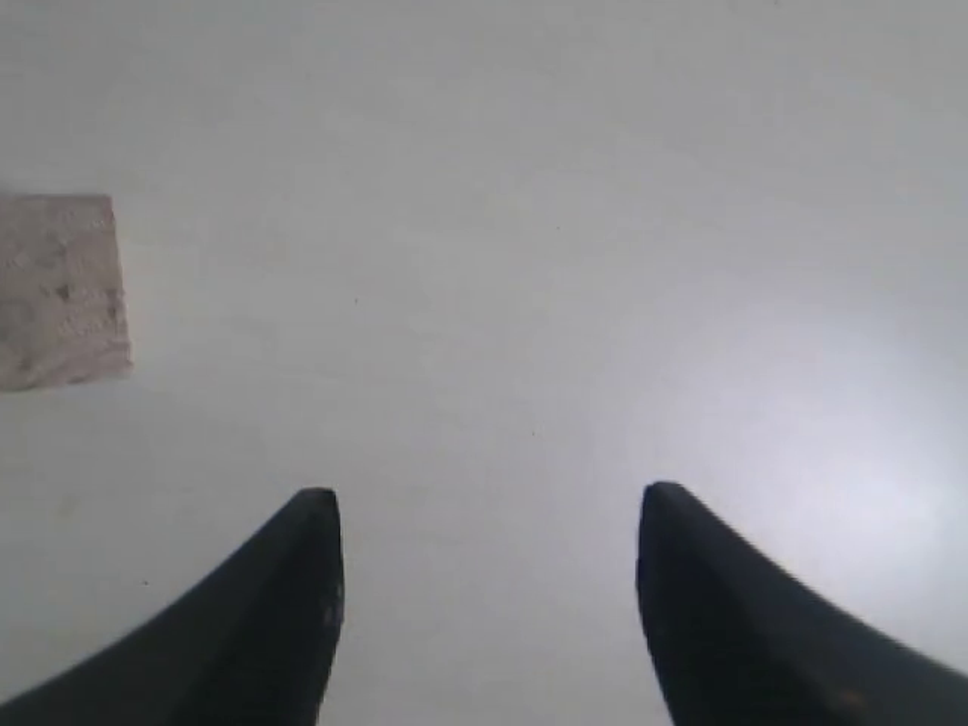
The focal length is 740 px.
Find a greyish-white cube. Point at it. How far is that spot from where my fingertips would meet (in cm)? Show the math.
Where the fingertips would meet: at (491, 543), depth ≈ 12.0 cm
Greyish-white cube: at (62, 294), depth ≈ 18.8 cm
Ahead = object depth - fingertip depth = 18.8 - 12.0 = 6.8 cm
Right of the fingertips ≈ -10.6 cm
Down from the fingertips ≈ -4.4 cm
Total distance = √(ahead² + right² + down²) = √(6.8² + (-10.6)² + (-4.4)²) = 13.3 cm
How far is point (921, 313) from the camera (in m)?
0.436
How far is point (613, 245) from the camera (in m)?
0.332
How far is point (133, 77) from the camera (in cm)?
24.4
